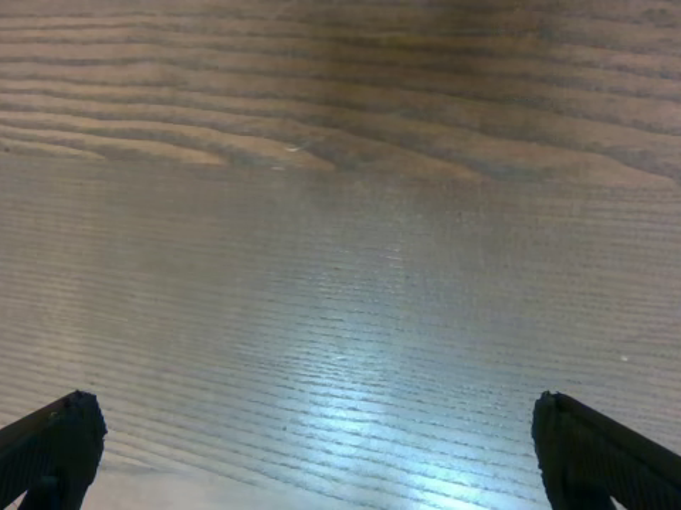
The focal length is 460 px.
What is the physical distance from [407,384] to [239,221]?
0.125 meters

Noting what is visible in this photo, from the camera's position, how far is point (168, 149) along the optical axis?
0.831 ft

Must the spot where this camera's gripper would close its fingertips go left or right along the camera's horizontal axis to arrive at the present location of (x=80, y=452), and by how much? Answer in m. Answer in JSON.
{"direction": "left", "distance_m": 0.043}

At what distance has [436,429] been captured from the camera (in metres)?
0.243

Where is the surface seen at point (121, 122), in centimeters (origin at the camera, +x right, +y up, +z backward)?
(-12.6, 7.6, -25.6)

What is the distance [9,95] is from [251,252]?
18.0 cm

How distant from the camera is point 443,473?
244mm

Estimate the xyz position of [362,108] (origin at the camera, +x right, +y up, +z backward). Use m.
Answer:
(0.011, 0.075, -0.238)

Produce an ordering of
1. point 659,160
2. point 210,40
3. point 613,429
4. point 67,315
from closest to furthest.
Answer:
point 613,429
point 659,160
point 210,40
point 67,315

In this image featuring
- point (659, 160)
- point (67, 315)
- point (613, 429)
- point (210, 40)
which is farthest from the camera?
point (67, 315)

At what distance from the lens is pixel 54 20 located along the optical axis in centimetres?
25.7

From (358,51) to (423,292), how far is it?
5.04 inches

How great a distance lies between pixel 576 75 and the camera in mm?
224

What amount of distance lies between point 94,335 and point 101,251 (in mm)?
51

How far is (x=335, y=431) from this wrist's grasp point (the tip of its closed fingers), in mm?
168

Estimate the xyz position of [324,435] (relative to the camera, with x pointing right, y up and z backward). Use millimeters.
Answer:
(-9, -99, -251)

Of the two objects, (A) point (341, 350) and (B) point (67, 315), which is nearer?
(A) point (341, 350)

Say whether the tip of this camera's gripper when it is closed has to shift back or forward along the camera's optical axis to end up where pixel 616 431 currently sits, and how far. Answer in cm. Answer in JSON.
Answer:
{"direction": "back", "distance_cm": 1.9}

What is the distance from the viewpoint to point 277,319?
251mm

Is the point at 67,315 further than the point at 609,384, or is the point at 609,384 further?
the point at 67,315

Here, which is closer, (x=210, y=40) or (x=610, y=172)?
(x=610, y=172)

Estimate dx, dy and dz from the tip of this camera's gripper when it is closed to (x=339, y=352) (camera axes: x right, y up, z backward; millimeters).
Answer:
(6, -18, -152)

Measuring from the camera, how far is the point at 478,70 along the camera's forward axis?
22.9cm

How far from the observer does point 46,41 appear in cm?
25.9

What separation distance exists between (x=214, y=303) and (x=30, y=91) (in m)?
0.170

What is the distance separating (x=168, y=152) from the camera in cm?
25.3

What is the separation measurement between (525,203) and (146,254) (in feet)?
0.673
